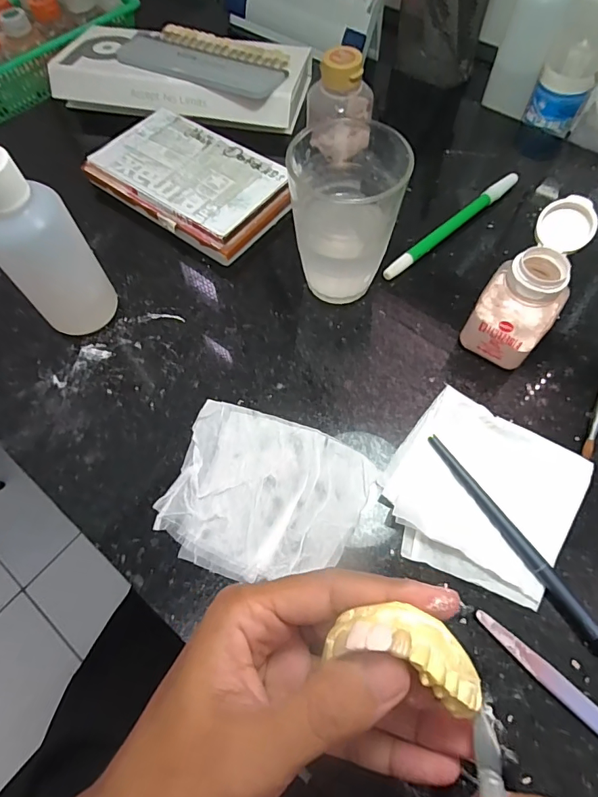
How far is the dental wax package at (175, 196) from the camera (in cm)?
34.8
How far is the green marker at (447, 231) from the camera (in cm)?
33.2
